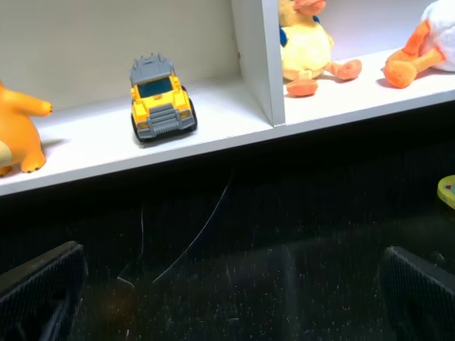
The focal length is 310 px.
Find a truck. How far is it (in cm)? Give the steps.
Pixel: (164, 115)
Opposite edges: (148, 57), (167, 132)
Size in the image = √((167 - 148)² + (132 - 57)²) = 77 px
Physical size ≈ 7.8 cm
Distance from the camera = focal length × physical size / size in the image = 310 × 7.8 / 77 = 31.4 cm
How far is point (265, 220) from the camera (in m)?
0.334
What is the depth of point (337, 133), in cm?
45.2
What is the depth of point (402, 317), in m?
0.085
